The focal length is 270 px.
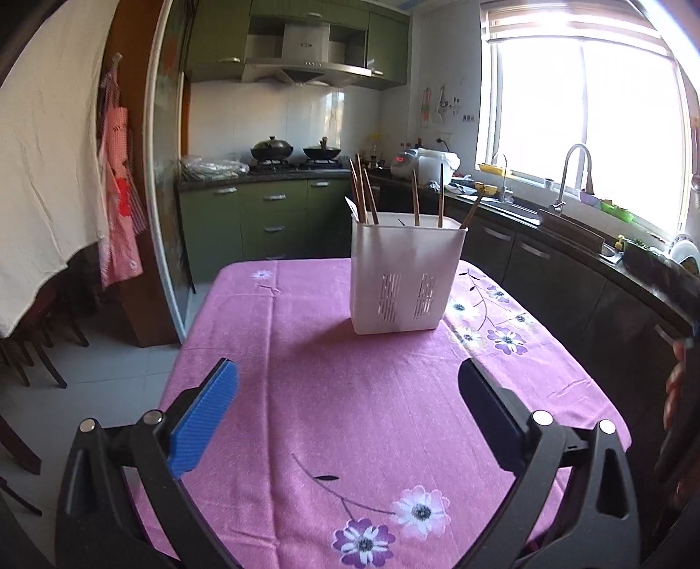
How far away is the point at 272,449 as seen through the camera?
213 millimetres

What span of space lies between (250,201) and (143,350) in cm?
117.5

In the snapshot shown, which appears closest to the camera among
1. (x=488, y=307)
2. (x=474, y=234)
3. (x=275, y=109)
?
(x=488, y=307)

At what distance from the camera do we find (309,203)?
1834mm

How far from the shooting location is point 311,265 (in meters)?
0.575

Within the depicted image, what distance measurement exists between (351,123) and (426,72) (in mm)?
865

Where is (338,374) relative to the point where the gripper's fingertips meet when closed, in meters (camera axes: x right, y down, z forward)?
(-0.010, 0.069, 0.178)

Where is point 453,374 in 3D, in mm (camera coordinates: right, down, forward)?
(135, 111, 311)

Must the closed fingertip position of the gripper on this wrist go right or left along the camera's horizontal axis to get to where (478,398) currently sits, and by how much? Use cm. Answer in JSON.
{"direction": "right", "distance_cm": 5.0}

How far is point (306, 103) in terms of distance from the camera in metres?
1.919

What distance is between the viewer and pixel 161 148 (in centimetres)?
102.9

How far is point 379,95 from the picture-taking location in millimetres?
2123

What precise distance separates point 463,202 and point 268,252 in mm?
1359

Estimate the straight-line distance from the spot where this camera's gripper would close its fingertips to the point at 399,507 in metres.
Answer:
0.161

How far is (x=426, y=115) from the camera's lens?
1794mm

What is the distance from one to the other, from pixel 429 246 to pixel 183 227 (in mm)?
1733

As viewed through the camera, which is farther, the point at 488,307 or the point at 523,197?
the point at 523,197

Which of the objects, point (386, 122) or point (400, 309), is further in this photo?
point (386, 122)

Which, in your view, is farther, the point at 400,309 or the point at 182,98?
the point at 182,98

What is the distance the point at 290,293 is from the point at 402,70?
2304mm

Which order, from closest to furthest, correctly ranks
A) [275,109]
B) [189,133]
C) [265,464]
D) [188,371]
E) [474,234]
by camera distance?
[265,464] < [188,371] < [474,234] < [189,133] < [275,109]

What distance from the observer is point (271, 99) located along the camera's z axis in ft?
5.840

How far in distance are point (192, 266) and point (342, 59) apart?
2190 mm

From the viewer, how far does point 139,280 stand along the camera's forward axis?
1.027 m

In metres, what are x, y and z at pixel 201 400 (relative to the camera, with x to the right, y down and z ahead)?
(-0.052, 0.040, 0.080)

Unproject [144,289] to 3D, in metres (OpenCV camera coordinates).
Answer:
(-1.006, 0.012, 1.060)

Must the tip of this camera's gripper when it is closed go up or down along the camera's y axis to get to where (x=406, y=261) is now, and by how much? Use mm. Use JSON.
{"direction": "up", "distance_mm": 66}
